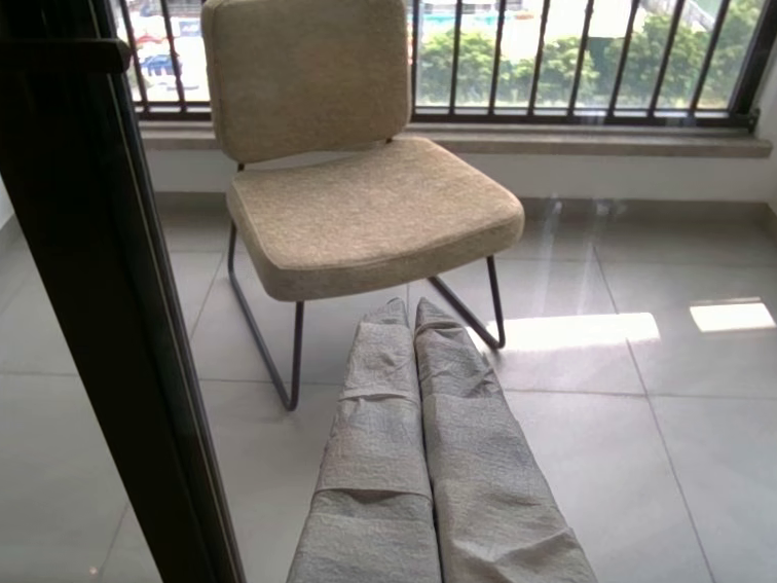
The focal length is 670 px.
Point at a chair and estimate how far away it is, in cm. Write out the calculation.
Position in the image: (362, 201)
Endpoints: (228, 204), (478, 170)
Span in the image = sqrt((478 - 228)**2 + (204 - 170)**2) = 252 px
Actual span ~ 60.3 cm
Distance = focal length * actual span / span in the image = 670 * 60.3 / 252 = 160.3 cm
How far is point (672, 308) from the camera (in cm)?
180.0
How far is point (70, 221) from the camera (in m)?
0.55
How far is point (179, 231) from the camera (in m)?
2.13
